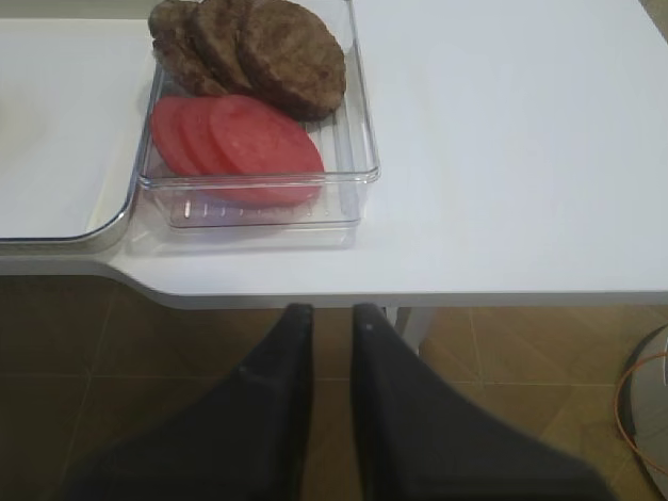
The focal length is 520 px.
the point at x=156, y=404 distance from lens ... 1.033 m
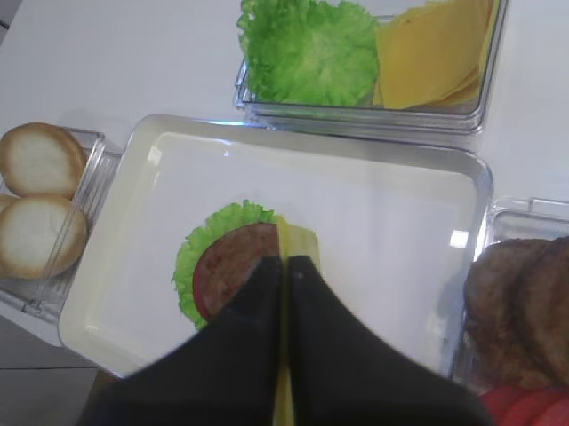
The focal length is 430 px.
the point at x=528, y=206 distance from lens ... 0.306 m
